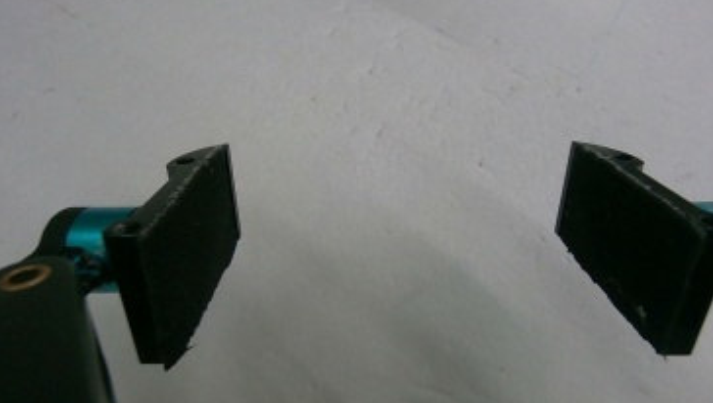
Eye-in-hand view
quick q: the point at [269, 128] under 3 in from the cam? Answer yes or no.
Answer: No.
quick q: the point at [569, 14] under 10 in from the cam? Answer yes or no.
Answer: Yes.
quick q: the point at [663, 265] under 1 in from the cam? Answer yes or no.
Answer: No.
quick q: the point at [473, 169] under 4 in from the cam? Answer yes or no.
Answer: No.
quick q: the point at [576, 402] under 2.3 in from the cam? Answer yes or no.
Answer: No.
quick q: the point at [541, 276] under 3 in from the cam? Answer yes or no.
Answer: No.
